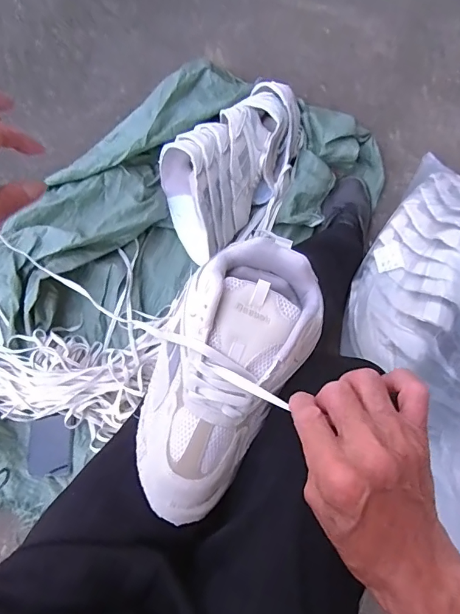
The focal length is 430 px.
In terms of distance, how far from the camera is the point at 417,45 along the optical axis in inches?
40.98

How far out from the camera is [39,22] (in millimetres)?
1062

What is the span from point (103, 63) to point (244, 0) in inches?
15.32

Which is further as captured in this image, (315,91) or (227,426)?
(315,91)

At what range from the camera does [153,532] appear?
0.375 metres

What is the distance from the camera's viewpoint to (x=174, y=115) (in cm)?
84.7

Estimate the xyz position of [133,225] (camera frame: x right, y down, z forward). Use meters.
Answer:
(-0.182, -0.154, 0.818)

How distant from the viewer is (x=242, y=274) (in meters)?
0.405

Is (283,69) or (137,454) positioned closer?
(137,454)

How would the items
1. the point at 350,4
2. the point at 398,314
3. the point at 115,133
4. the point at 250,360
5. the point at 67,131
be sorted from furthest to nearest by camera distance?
the point at 350,4 → the point at 67,131 → the point at 115,133 → the point at 398,314 → the point at 250,360

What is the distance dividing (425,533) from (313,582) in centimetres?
12.1

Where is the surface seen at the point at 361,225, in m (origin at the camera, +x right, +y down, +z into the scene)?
(0.233, -0.144, 0.770)

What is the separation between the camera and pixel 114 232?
80.8 centimetres

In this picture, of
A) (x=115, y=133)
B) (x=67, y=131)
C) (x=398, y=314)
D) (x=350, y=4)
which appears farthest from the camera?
(x=350, y=4)

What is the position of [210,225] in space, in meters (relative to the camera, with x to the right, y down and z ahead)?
(-0.035, -0.150, 0.796)

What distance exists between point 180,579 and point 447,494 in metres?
0.410

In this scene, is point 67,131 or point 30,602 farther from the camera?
point 67,131

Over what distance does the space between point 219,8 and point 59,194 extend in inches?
24.66

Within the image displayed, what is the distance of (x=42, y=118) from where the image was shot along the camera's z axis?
0.979 m

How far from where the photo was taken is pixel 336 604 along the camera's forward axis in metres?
0.348

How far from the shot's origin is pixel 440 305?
0.630 m

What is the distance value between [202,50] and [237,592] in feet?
3.574

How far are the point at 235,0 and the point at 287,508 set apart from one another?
1.175m
